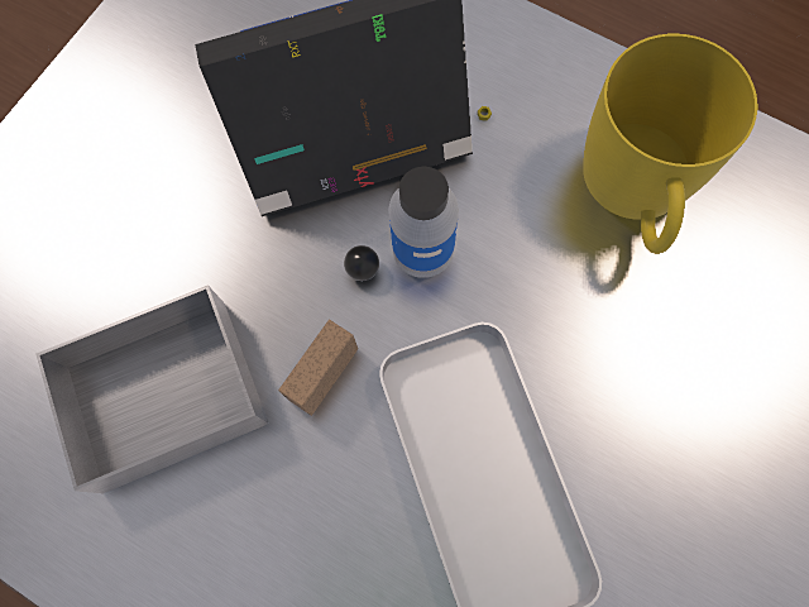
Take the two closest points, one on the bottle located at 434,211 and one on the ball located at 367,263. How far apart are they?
1 cm
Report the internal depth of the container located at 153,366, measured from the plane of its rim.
4 cm
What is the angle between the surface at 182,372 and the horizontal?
0°
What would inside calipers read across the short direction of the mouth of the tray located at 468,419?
9 cm
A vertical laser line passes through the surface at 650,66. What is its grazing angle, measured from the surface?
2°
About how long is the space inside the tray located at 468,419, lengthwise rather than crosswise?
19 cm
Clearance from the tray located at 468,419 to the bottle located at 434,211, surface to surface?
5 cm
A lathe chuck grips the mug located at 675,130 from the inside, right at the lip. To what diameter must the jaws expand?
9 cm
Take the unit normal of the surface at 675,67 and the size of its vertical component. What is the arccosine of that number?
88°
